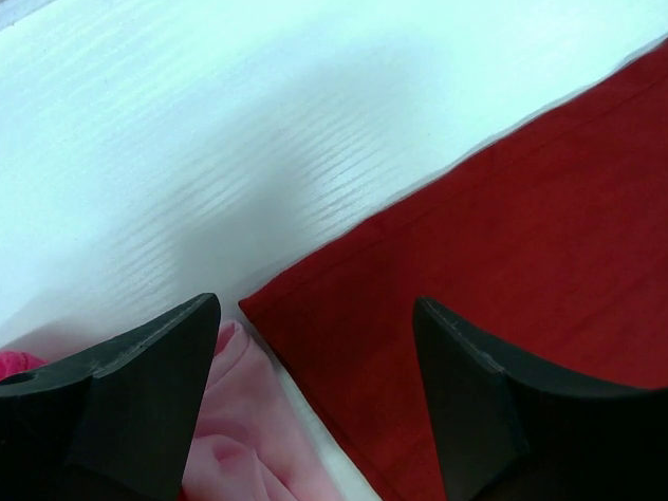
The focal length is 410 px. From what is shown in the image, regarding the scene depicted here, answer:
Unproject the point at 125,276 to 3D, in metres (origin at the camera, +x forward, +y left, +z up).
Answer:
(0.160, 0.082, -0.010)

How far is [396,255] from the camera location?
0.173 m

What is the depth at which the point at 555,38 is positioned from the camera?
16.9 cm

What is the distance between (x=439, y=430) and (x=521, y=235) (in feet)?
0.317

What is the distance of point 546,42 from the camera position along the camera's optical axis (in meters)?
0.169

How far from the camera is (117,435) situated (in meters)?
0.079

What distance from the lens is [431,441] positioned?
18.6cm

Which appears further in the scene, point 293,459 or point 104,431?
point 293,459

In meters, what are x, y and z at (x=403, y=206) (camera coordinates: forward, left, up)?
(0.172, -0.029, 0.018)

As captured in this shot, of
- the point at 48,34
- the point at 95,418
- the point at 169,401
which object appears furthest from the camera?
the point at 48,34

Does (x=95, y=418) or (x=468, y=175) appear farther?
(x=468, y=175)

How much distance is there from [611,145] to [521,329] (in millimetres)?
87

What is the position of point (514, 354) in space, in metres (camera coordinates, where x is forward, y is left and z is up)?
(0.092, -0.040, -0.023)

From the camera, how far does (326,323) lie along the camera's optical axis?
0.566ft

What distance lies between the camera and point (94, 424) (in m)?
0.071

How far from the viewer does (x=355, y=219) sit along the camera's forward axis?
16.9 centimetres

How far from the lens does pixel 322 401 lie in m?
0.176

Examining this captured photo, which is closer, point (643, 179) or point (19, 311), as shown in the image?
point (19, 311)

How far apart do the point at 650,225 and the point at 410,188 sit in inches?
4.24

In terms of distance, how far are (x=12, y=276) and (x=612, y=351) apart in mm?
257

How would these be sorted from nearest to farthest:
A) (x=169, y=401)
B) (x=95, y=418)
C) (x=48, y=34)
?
(x=95, y=418) → (x=169, y=401) → (x=48, y=34)
